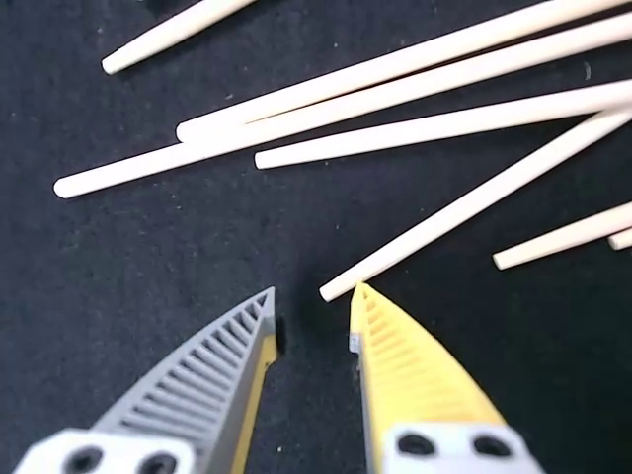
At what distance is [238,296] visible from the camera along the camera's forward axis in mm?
132

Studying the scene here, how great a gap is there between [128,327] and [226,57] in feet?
0.278

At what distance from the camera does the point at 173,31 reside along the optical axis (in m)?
0.124

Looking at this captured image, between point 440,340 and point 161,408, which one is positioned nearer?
point 161,408

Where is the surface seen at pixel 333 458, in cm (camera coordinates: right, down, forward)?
(0.8, 6.7, 13.3)

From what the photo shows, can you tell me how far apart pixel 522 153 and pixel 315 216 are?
2.23 inches

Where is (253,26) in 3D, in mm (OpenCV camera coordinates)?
(-14, -56, 123)

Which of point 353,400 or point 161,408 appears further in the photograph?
point 353,400

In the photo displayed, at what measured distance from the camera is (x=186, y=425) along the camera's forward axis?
0.262ft

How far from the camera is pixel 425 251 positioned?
12.3 cm

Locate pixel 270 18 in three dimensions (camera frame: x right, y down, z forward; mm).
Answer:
(-10, -58, 122)

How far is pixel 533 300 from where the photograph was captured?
0.120 metres

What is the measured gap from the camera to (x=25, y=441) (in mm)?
147

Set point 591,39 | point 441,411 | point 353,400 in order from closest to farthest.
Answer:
point 441,411 → point 591,39 → point 353,400

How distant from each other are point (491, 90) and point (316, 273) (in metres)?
0.067

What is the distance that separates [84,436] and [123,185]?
0.256 feet

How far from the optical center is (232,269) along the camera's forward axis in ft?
0.430

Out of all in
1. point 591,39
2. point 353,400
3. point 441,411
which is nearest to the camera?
point 441,411

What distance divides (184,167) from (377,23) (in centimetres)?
6.6

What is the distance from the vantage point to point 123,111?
13.0cm

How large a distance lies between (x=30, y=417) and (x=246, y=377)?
96mm

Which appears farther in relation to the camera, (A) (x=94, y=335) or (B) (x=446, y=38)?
(A) (x=94, y=335)

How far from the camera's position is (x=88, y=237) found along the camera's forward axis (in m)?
0.136
